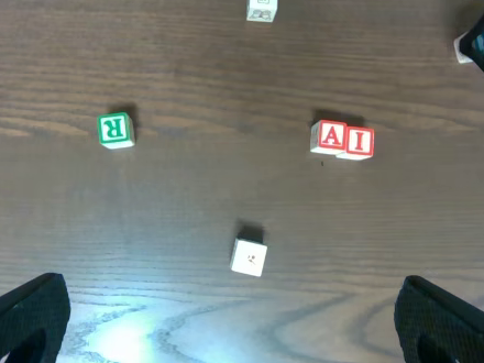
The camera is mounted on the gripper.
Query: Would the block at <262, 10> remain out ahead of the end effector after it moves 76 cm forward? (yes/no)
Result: no
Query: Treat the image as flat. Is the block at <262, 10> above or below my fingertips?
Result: above
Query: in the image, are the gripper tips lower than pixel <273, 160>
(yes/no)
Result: yes
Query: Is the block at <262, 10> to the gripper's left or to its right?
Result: right
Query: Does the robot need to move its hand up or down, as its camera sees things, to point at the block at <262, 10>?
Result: up
